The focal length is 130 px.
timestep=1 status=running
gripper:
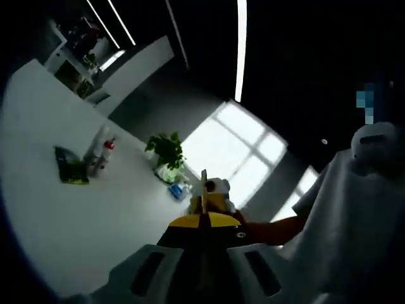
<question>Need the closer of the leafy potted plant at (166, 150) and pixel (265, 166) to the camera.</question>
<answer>the leafy potted plant at (166, 150)</answer>
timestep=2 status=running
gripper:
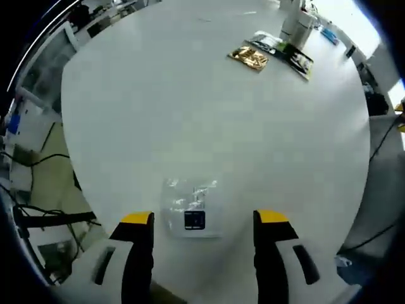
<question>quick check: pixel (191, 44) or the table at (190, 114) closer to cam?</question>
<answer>the table at (190, 114)</answer>
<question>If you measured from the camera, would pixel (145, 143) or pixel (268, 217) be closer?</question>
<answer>pixel (268, 217)</answer>
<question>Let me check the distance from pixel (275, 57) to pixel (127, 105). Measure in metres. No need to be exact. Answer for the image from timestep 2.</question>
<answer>0.3 meters</answer>
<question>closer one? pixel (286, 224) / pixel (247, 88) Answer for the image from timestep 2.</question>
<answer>pixel (286, 224)</answer>
